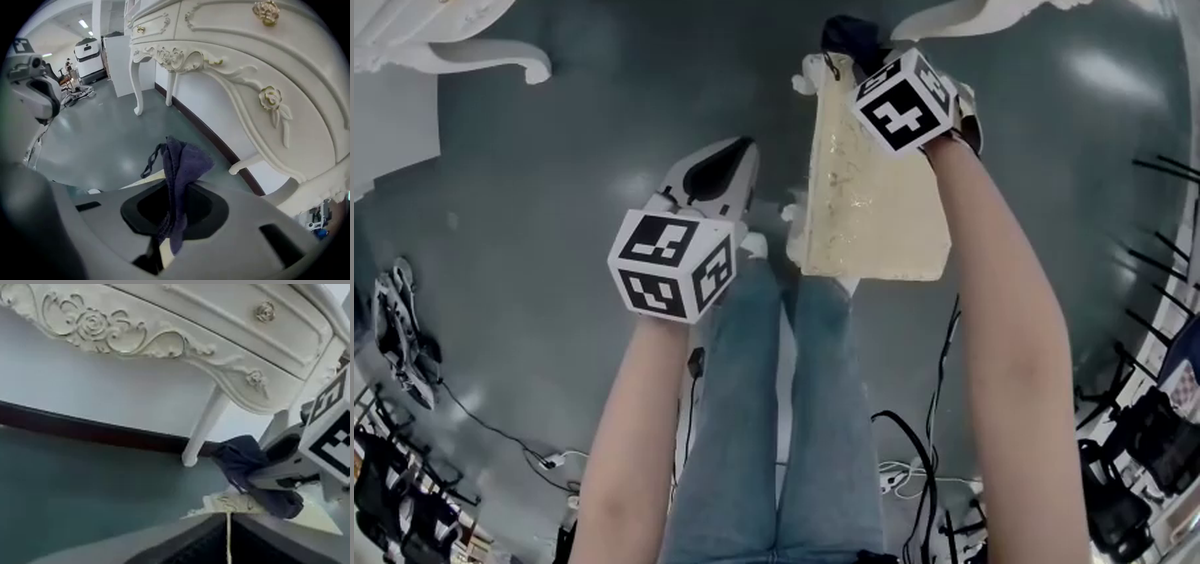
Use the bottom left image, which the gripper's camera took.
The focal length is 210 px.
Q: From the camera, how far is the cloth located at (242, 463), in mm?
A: Looking through the camera, the cloth located at (242, 463) is about 278 millimetres away.
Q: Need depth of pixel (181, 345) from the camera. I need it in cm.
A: Pixel (181, 345) is at a depth of 28.2 centimetres.
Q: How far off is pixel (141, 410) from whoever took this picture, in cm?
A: Pixel (141, 410) sits 85.3 centimetres from the camera.
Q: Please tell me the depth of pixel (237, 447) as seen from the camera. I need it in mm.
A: Pixel (237, 447) sits 284 millimetres from the camera.
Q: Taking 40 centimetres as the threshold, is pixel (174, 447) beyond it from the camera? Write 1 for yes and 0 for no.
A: 1
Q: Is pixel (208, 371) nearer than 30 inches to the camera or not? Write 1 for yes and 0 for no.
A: 1
